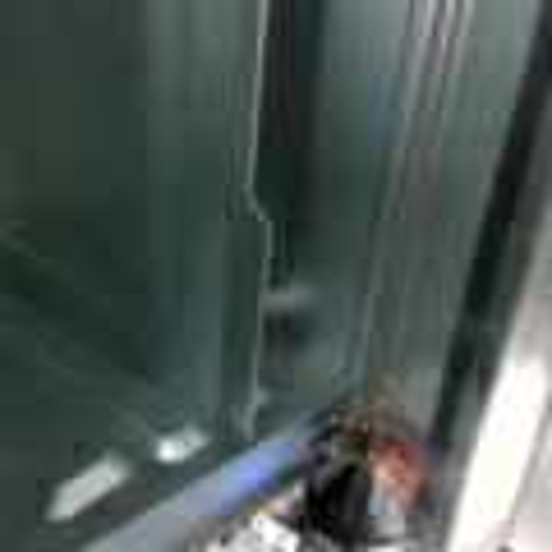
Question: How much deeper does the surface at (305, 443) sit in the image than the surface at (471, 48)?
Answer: 38 mm.

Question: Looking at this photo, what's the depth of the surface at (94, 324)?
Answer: 288 mm.

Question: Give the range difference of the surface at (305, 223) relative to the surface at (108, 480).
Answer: 52 mm.

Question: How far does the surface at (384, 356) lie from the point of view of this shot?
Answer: 279 mm.

